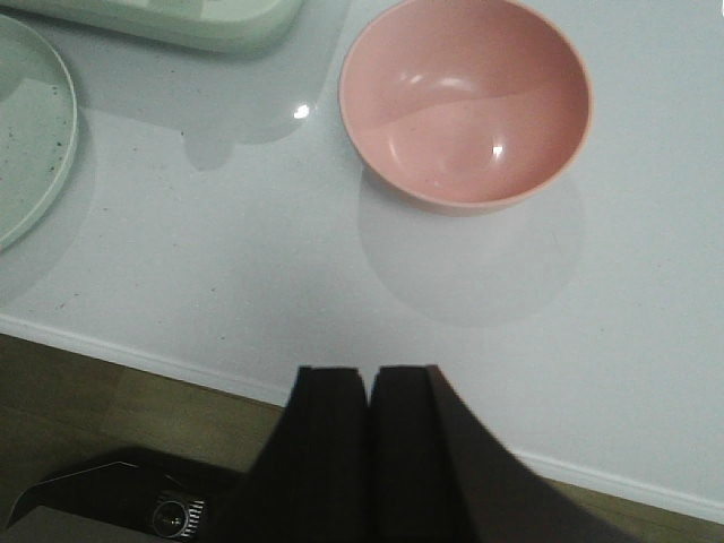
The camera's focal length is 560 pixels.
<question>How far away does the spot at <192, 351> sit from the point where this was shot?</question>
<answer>~31.5 cm</answer>
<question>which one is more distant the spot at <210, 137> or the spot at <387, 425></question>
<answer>the spot at <210, 137></answer>
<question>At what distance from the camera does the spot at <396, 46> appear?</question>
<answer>~33.1 cm</answer>
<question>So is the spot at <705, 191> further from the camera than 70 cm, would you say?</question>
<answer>no</answer>
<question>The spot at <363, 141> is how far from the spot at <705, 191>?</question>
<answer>~21.2 cm</answer>
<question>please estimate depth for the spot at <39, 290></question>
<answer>~32.5 cm</answer>
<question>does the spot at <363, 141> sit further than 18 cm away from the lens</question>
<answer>yes</answer>
